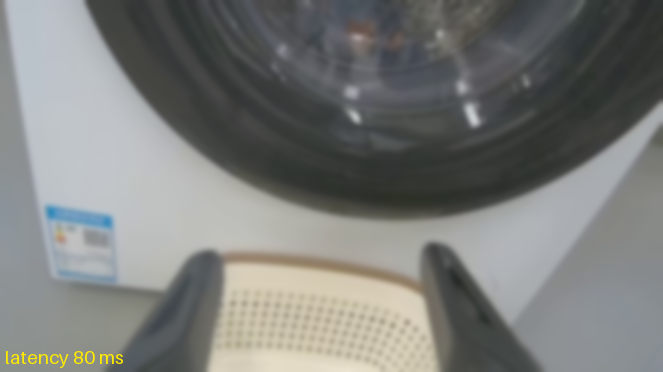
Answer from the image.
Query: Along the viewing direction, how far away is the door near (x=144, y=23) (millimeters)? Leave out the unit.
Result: 353
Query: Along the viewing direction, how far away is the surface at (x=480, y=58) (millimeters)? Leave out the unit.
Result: 429
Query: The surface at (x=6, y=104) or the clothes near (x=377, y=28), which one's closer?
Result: clothes near (x=377, y=28)
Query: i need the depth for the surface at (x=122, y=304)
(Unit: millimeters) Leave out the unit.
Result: 576
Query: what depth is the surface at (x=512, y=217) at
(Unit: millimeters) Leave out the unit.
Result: 528
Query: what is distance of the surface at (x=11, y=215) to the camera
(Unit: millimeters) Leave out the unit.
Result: 621
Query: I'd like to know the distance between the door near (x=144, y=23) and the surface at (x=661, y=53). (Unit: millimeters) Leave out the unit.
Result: 387
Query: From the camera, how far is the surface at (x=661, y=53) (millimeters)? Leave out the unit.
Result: 373
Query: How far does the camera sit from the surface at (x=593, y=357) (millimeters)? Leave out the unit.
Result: 690
